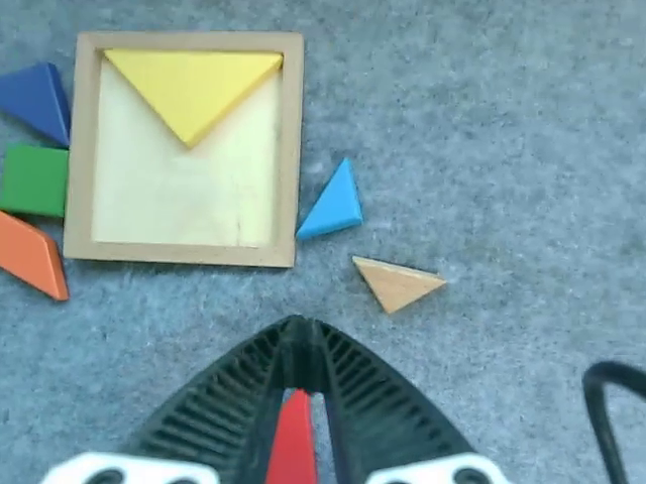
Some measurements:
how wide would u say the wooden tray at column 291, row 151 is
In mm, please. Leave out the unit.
119
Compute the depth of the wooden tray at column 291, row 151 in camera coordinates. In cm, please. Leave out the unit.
23.2
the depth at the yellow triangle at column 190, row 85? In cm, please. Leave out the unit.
23.5
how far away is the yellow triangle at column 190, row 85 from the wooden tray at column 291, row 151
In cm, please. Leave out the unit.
6.3
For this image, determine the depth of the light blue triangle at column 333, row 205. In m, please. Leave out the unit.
0.227
